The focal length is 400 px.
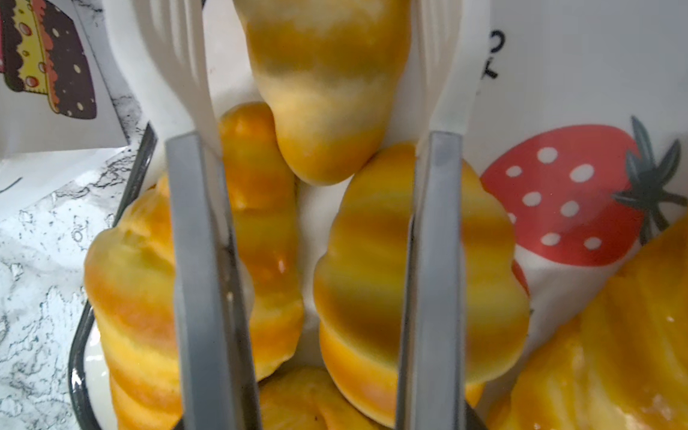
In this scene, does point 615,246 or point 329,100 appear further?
point 615,246

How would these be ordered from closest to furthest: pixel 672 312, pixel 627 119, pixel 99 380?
pixel 672 312, pixel 627 119, pixel 99 380

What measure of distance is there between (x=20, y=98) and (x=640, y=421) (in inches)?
8.31

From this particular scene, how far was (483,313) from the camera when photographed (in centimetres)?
11.7

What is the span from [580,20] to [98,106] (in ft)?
0.625

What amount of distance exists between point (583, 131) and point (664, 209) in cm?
3.5

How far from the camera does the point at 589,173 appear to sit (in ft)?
0.455

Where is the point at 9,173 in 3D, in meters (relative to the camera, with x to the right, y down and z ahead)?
(-0.119, -0.014, 0.139)

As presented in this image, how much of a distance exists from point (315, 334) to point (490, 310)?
72 mm

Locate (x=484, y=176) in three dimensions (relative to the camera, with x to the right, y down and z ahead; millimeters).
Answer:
(51, -14, 147)

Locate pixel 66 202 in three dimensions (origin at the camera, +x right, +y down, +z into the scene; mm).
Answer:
(-138, -7, 196)

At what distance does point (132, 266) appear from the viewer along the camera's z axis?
0.427 ft

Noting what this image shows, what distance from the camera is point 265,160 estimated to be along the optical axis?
140mm

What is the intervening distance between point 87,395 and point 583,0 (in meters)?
0.254

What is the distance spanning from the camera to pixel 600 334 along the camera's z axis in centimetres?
11.8

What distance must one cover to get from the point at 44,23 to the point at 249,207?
0.112m

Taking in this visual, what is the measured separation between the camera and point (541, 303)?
0.496 feet

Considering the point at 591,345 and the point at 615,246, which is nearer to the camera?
the point at 591,345

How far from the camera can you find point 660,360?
110mm

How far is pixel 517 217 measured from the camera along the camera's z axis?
0.147 m

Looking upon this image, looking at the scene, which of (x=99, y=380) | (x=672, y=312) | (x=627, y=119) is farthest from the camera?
(x=99, y=380)

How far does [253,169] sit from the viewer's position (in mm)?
138

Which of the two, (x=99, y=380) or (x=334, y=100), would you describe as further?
(x=99, y=380)
